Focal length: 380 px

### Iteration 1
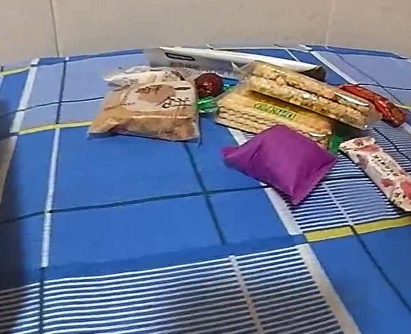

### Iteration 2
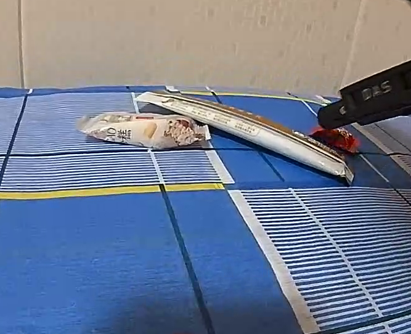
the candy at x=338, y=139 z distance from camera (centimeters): 30.2
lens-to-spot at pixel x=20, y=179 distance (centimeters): 20.5
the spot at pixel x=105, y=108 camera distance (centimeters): 30.6
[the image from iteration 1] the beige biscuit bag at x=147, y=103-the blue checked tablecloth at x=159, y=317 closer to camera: blue checked tablecloth
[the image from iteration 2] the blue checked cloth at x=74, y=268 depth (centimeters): 15.0
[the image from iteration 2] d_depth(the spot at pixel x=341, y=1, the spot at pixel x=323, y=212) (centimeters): 21.2
